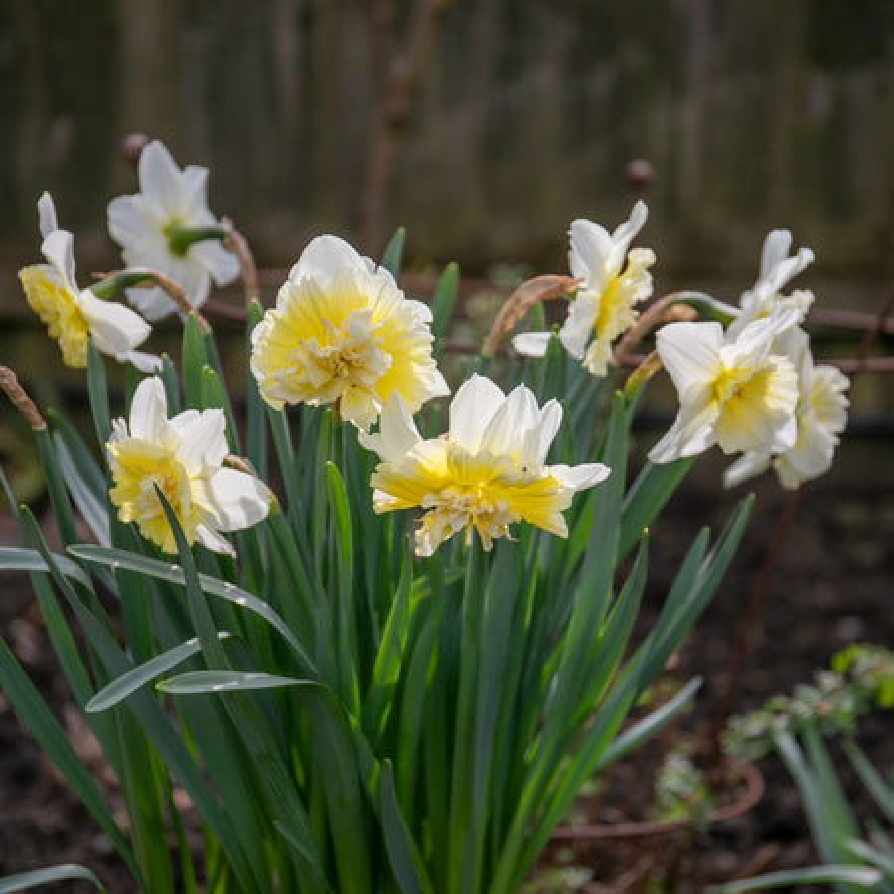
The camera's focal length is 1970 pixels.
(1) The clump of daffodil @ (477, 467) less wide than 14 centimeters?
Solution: Yes
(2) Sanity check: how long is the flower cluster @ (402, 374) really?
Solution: Roughly 31 centimeters
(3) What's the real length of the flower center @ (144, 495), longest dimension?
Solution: Roughly 5 centimeters
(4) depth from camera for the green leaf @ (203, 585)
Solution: Roughly 79 centimeters
